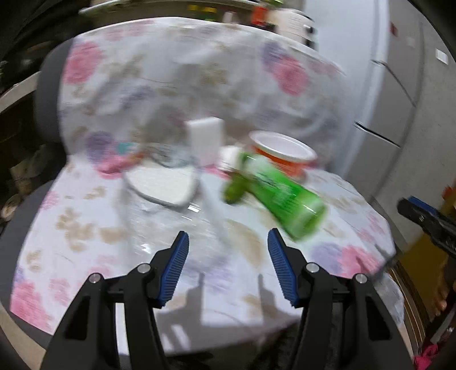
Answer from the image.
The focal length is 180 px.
- What's the range from the camera to the orange-and-white tub near (285,156)?
- 12.4 inches.
- How far away from the viewer does the floral cloth near (85,224) sit?
- 8.0 inches.
- The orange-and-white tub near (285,156) is how far from the green bottle near (282,193)?
- 4.1 inches.
- How about the white block near (206,140), does it exceed 6 inches across? Return a boolean.
- False
